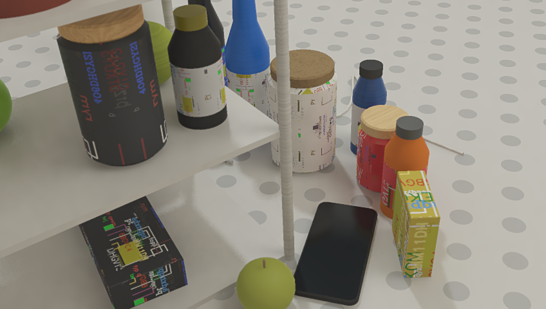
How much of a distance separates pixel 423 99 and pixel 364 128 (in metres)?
0.26

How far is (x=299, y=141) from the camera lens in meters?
0.78

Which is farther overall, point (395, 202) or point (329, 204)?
point (329, 204)

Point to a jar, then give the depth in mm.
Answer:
(114, 85), 497 mm

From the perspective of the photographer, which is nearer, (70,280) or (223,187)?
(70,280)

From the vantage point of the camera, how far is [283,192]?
24.75 inches

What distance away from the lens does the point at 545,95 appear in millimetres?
952

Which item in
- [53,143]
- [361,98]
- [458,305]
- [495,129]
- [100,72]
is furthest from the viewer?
[495,129]

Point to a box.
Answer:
(414, 224)

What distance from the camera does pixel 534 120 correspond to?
89.6cm

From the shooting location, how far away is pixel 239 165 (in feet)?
2.74

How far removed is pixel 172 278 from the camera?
0.64 m

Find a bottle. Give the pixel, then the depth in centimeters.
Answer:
[196,70], 55.6 centimeters

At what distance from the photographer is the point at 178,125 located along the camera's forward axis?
23.68 inches

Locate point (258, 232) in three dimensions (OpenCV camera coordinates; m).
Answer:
(-0.017, 0.091, 0.715)

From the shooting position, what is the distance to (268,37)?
1166mm

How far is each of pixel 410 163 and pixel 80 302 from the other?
385 mm

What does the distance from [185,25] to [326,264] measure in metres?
0.30

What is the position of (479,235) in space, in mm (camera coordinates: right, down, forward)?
(239, 93, 706)

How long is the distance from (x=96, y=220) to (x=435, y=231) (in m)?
0.37
